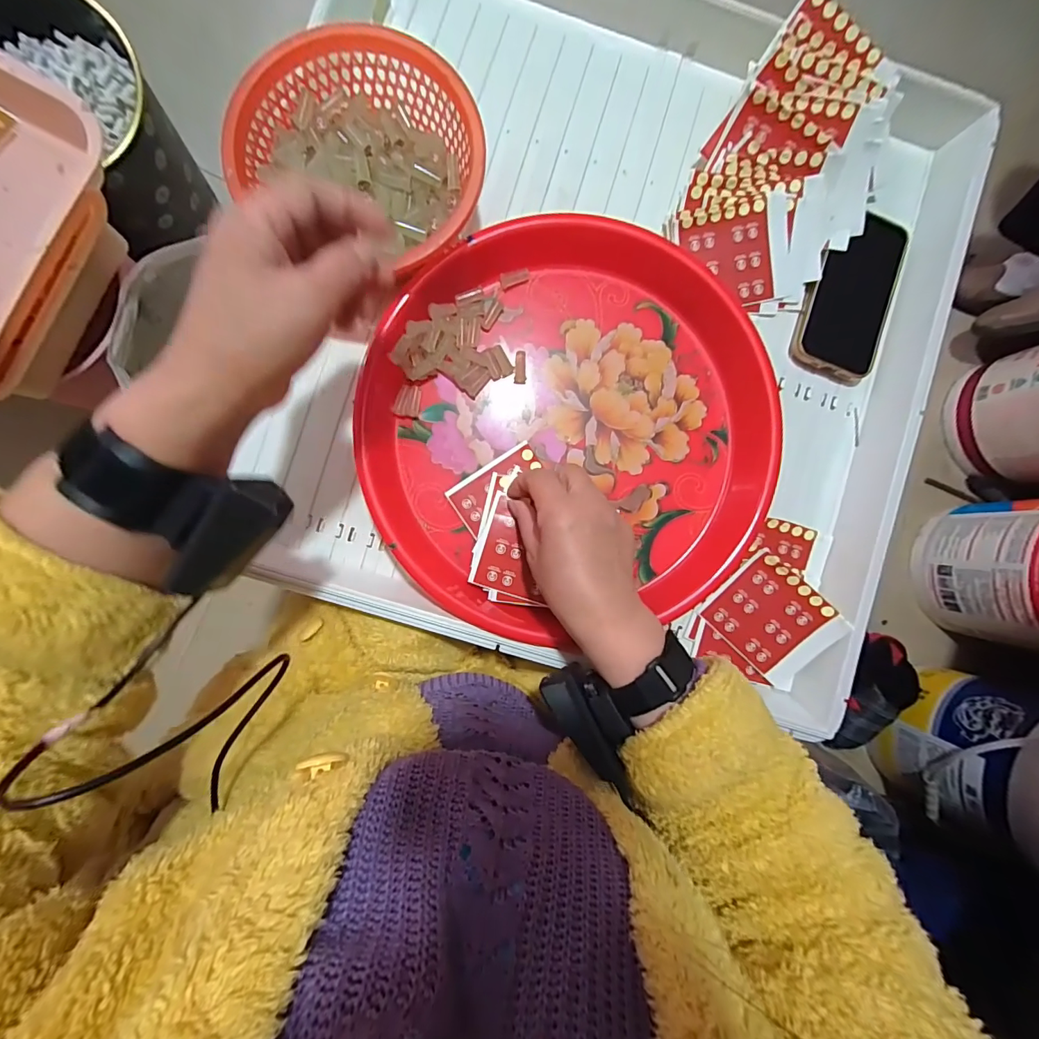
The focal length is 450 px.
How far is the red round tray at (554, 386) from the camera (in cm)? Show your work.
Edge pixels: (559, 213), (559, 650)
Real span parallel to the image plane ≈ 35.6 cm
Span in the image = 650 − 213 = 437 px
Depth = focal length × real span / span in the image = 450 × 35.6 / 437 = 36.7 cm
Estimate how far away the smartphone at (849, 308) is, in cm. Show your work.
Edge pixels: (878, 215), (825, 376)
Real span parallel to the image plane ≈ 15.3 cm
Span in the image = √((878 − 825)² + (376 − 215)²) = 169 px
Depth = focal length × real span / span in the image = 450 × 15.3 / 169 = 40.7 cm
